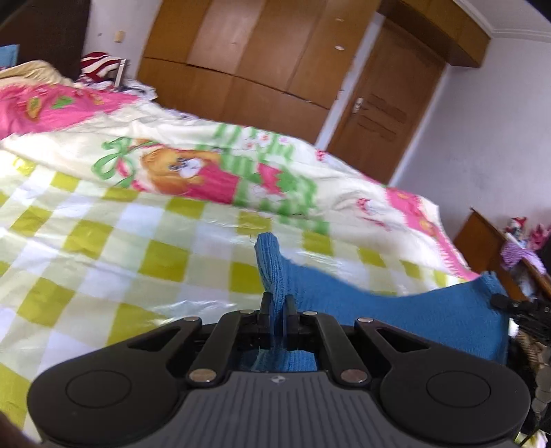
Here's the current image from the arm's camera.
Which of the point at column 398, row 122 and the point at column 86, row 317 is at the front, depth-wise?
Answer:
Comparing how far the point at column 398, row 122 and the point at column 86, row 317 are from the camera, the nearer is the point at column 86, row 317.
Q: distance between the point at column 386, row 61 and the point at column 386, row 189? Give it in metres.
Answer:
A string stretched from the point at column 386, row 61 to the point at column 386, row 189 would measure 2.180 metres.
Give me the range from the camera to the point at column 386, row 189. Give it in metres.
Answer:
In this image, the depth of the point at column 386, row 189 is roughly 0.924 metres.
